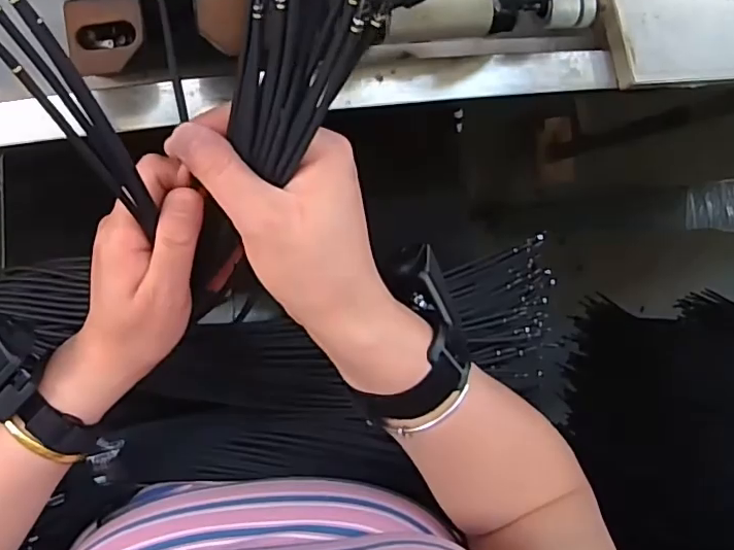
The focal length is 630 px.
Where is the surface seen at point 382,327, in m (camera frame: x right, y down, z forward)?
(0.008, 0.025, 0.300)

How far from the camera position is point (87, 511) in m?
0.425

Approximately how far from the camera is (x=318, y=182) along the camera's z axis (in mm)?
272

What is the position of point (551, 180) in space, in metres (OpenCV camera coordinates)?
(0.352, -0.160, 1.138)

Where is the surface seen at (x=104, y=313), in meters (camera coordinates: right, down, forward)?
(-0.129, 0.021, 0.296)

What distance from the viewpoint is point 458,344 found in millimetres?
326

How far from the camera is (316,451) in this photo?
17.07 inches

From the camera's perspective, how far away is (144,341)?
304mm

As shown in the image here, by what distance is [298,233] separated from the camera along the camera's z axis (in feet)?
0.882

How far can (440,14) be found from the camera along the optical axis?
11.70 inches

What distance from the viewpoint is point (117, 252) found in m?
0.286

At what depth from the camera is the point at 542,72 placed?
0.366 metres

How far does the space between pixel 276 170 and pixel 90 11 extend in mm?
109
